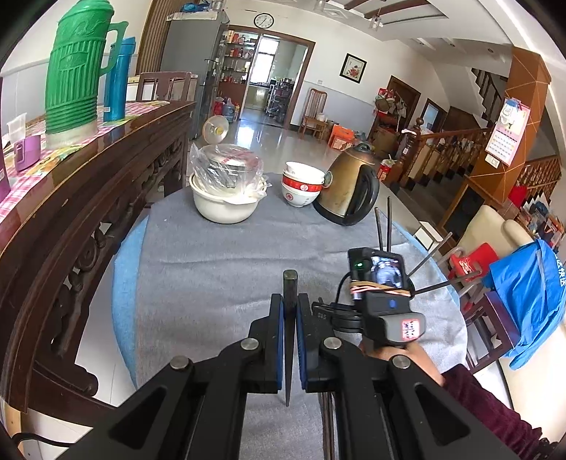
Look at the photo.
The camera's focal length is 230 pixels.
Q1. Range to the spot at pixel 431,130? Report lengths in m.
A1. 4.637

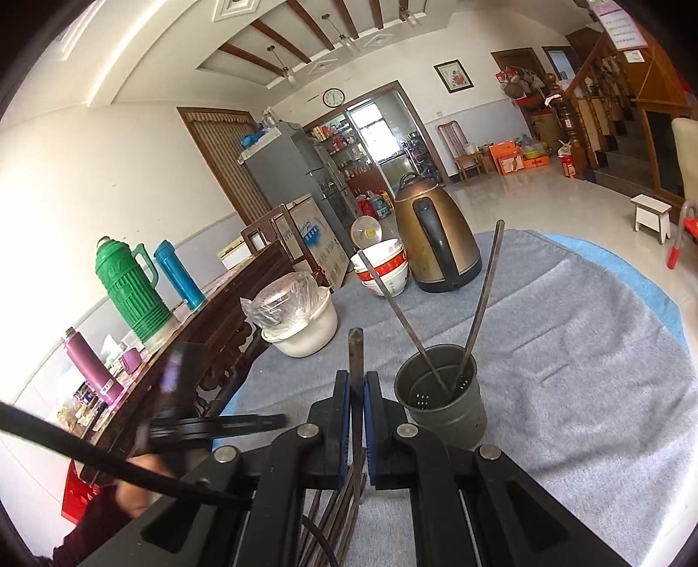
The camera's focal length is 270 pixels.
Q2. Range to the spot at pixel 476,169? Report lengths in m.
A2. 3.585

